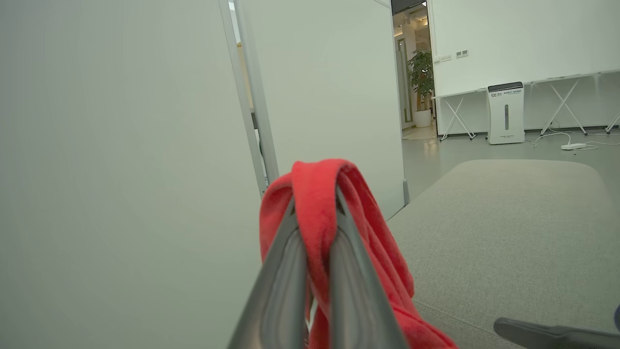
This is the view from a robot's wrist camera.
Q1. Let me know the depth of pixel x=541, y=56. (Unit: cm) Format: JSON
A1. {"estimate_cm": 256.4}

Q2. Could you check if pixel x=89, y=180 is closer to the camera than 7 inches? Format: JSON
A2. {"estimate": false}

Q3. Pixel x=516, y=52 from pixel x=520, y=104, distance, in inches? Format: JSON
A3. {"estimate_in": 28.6}

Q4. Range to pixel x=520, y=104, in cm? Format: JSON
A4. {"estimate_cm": 253.9}

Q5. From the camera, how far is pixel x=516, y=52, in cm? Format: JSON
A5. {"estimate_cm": 272.9}

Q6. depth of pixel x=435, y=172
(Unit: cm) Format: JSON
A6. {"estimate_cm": 223.4}

